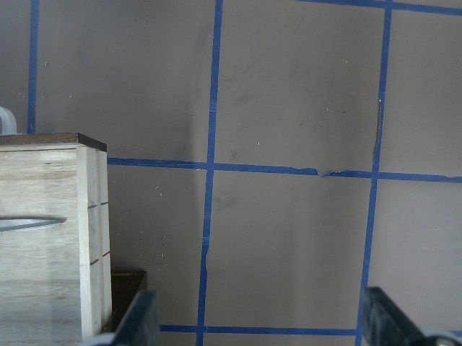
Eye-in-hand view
Determine the displacement, expressed in the gripper frame, that brings the fingertips to the white handle at pixel [9, 122]. -> Left by 8.8 in; up by 3.6 in; forward by 6.4 in.
How far should I advance the hand so its fingertips are level with the blade? -> 7.1 in.
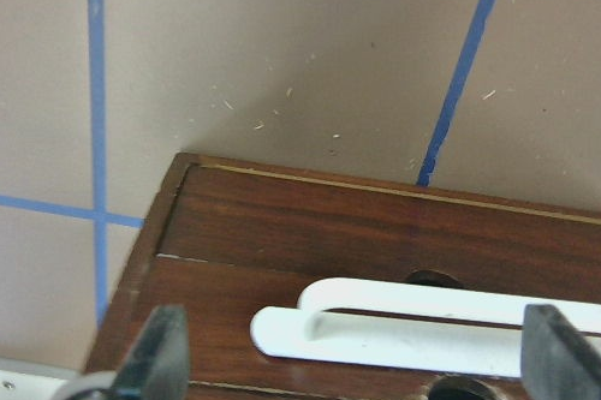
Determine the displacement, expressed in the gripper frame, that brings the fingertips to the white handle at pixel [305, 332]. -> Left by 0.7 in; down by 2.2 in; forward by 3.8 in.
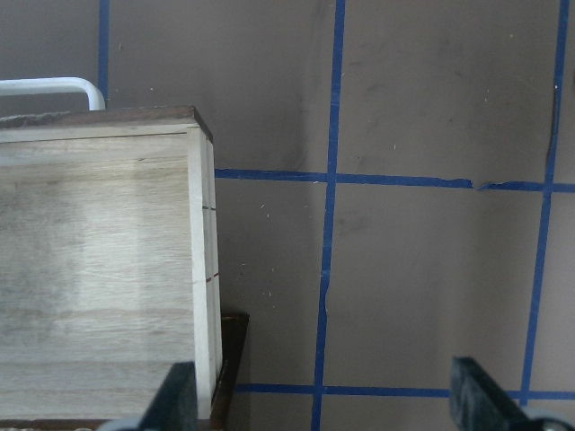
Determine the displacement, expressed in the gripper frame, that brings the fingertips to the white bar handle. -> Left by 7.6 in; up by 5.4 in; forward by 6.1 in.
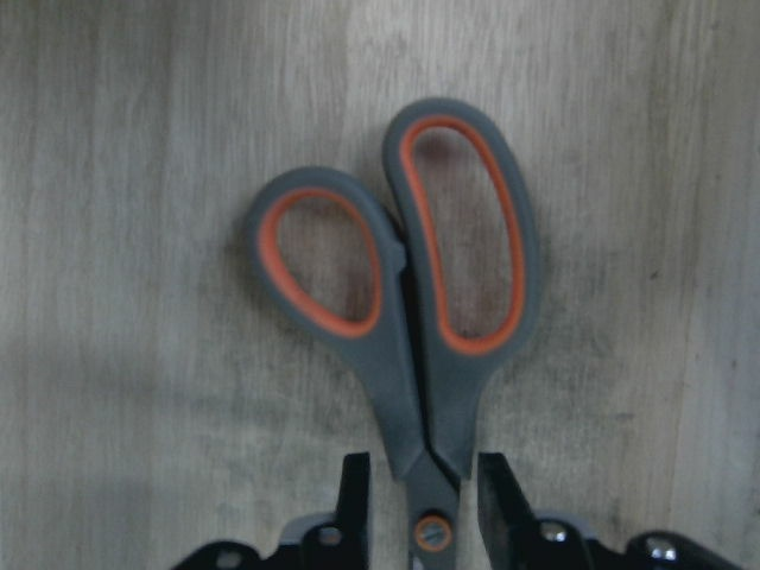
Determine the displacement, expressed in the gripper frame, that brings the fingertips to the handle at pixel [460, 362]. -> Right by 0.4 in; up by 1.5 in; back by 0.1 in.
